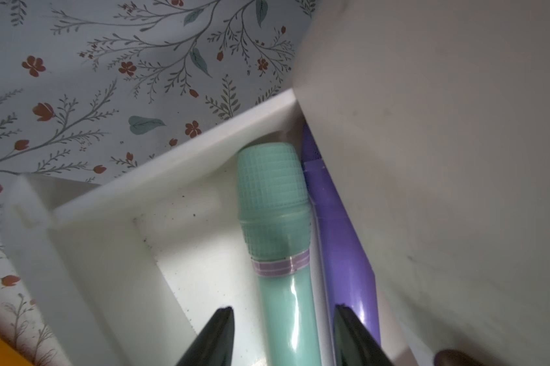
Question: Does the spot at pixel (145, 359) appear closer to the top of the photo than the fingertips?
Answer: No.

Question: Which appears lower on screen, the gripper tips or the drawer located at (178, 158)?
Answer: The gripper tips are lower in the frame.

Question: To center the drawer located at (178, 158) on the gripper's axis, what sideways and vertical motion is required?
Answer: The alignment correction needed for the drawer located at (178, 158) in the gripper frame is 4.0 cm left and 6.2 cm up.

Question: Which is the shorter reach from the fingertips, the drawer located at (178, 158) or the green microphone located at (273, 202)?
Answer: The nearer one: the green microphone.

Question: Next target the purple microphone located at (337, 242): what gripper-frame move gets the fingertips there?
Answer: 3.4 cm right, 0.5 cm up and 4.3 cm forward, gripper frame.

